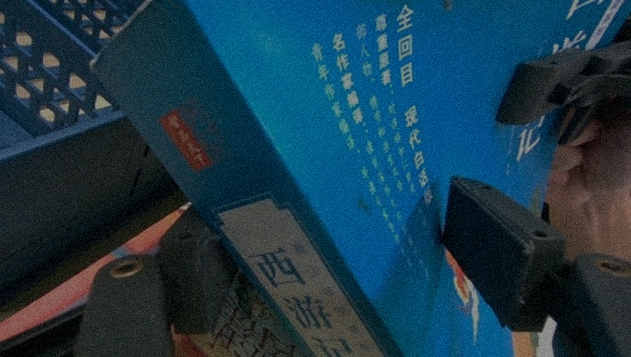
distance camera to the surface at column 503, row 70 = 0.135 metres
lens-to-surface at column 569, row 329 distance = 0.060 metres
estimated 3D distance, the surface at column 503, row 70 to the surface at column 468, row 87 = 0.031 metres
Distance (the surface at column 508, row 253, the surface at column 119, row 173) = 0.158 metres
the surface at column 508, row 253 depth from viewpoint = 0.069 metres
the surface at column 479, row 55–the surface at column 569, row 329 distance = 0.095 metres
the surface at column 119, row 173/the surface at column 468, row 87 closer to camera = the surface at column 468, row 87
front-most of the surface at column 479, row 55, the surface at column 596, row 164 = the surface at column 479, row 55
